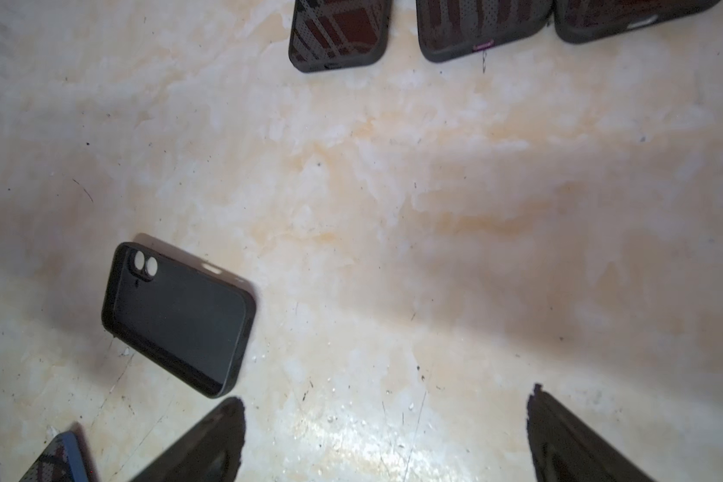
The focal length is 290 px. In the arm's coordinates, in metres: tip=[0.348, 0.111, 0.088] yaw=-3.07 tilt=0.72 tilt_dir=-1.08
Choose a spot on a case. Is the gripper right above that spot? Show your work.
Case: at (180, 314)
Going straight down, the gripper lands at: (427, 371)
Offset right in the picture ≈ -0.197 m
Offset up in the picture ≈ 0.029 m
Picture right, in the arm's axes = (cos(yaw), sin(yaw)) = (cos(-3.07), sin(-3.07)) = (-0.997, -0.072)
Picture up, in the arm's axes = (-sin(yaw), cos(yaw)) = (0.072, -0.997)
Move = offset right · picture right + offset up · picture up = -0.197 · (-0.997, -0.072) + 0.029 · (0.072, -0.997) = (0.198, -0.015) m
Goal = tip + move = (0.348, 0.111) + (0.198, -0.015) = (0.546, 0.096) m
Length of the move = √(0.198² + (-0.015)²) = 0.199 m
Lined up (within 0.02 m)? 0.199 ≥ 0.02, so no
